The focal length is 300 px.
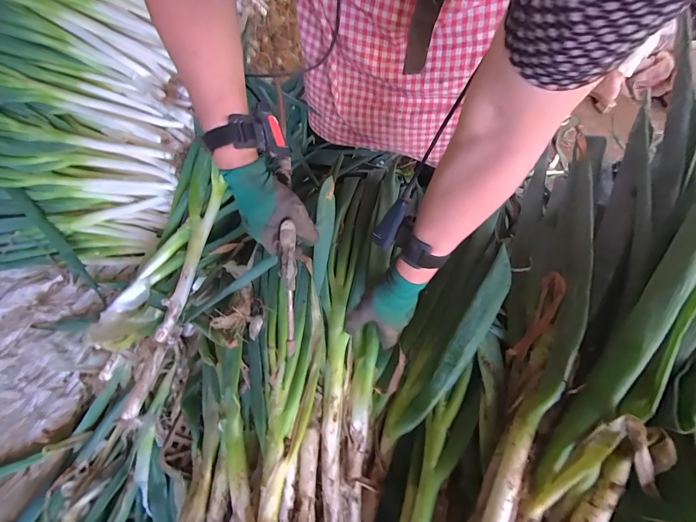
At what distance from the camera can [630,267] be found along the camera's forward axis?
395 millimetres

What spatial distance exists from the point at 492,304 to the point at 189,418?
1.850 feet

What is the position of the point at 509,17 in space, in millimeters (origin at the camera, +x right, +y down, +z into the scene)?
(103, -156, 195)

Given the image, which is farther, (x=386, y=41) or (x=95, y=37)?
(x=95, y=37)

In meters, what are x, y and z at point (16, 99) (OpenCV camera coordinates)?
(-0.892, -0.435, 0.819)

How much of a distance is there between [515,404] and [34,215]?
1275 mm

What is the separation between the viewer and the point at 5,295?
96.3 centimetres

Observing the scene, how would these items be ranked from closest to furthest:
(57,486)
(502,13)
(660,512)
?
1. (660,512)
2. (502,13)
3. (57,486)

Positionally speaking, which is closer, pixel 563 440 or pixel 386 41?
pixel 563 440

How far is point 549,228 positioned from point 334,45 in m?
0.467

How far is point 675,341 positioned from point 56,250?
1.425 m

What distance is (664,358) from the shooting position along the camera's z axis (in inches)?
13.29

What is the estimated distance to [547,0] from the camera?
165 mm

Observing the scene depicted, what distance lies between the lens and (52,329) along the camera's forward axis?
0.889 meters

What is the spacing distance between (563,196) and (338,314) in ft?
1.410

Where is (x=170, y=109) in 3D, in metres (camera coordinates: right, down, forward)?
(-0.483, -0.413, 0.828)

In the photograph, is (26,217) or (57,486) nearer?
(57,486)

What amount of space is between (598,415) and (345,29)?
617 mm

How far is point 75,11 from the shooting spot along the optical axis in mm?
761

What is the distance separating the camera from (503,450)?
14.72 inches

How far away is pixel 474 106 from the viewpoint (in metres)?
0.259

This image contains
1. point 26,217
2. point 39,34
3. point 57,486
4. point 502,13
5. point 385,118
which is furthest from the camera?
point 26,217

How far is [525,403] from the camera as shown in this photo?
1.275 feet
